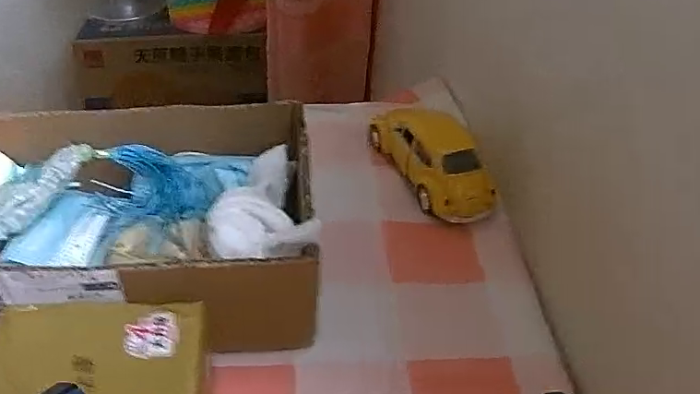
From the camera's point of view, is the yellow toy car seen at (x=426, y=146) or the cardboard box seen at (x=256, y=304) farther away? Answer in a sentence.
Between the cardboard box seen at (x=256, y=304) and the yellow toy car seen at (x=426, y=146), the greater distance from the camera belongs to the yellow toy car.
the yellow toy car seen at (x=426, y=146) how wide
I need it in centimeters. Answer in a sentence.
The true width of the yellow toy car seen at (x=426, y=146) is 4.9 cm.
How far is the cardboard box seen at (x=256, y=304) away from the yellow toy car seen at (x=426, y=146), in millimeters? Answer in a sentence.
Between the cardboard box seen at (x=256, y=304) and the yellow toy car seen at (x=426, y=146), the distance is 171 mm.
